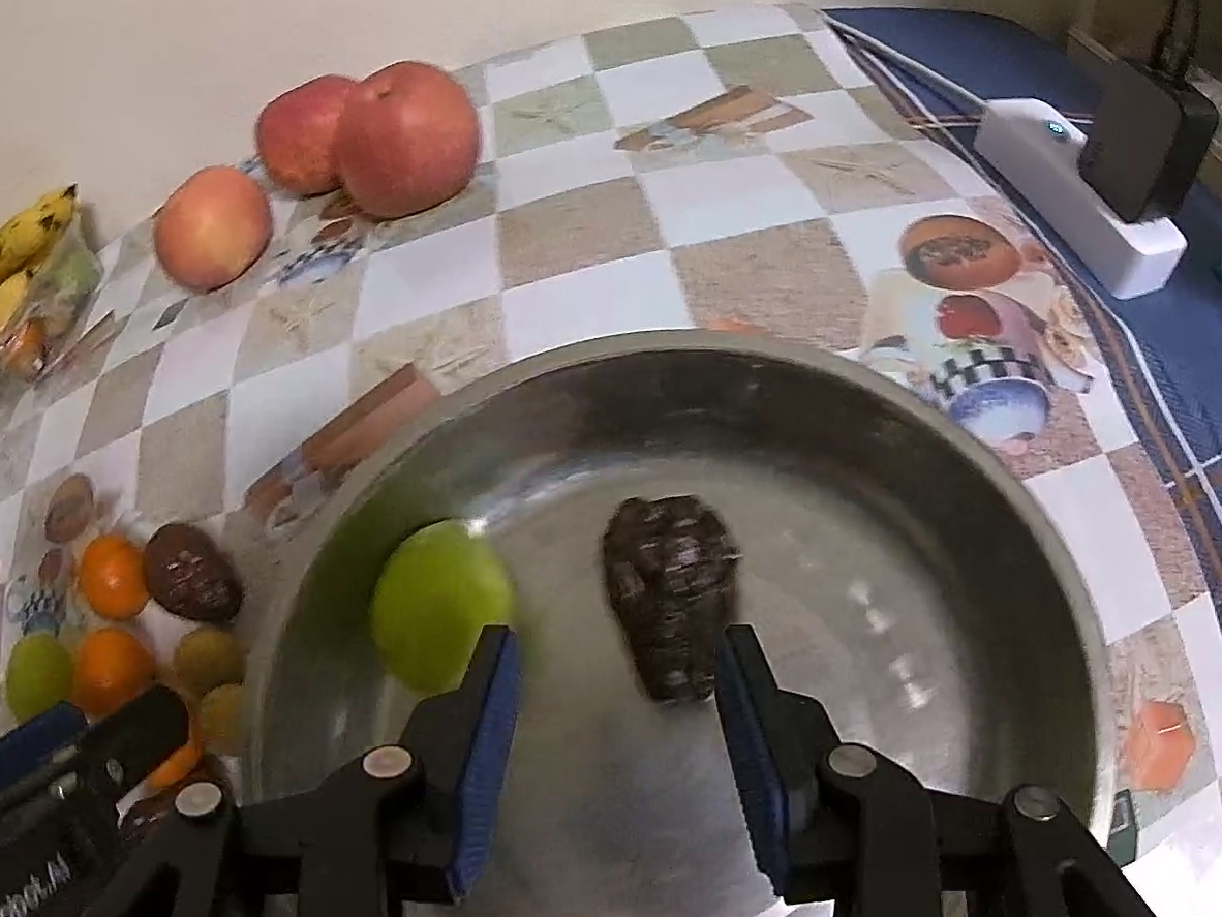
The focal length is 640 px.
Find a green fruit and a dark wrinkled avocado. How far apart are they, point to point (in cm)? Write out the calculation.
Green fruit: at (446, 584), depth ≈ 16.3 cm
Dark wrinkled avocado: at (669, 552), depth ≈ 15.6 cm
Gap in the image plane ≈ 5.9 cm
Depth gap = 16.3 - 15.6 = 0.7 cm
Distance = √(gap in the image plane² + depth gap²) = √(5.9² + 0.7²) = 5.9 cm
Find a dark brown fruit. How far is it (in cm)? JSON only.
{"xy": [192, 580], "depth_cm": 19.0}
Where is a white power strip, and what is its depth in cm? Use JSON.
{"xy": [1026, 136], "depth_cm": 21.7}
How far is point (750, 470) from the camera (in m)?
0.191
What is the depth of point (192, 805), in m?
0.062
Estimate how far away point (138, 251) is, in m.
0.365
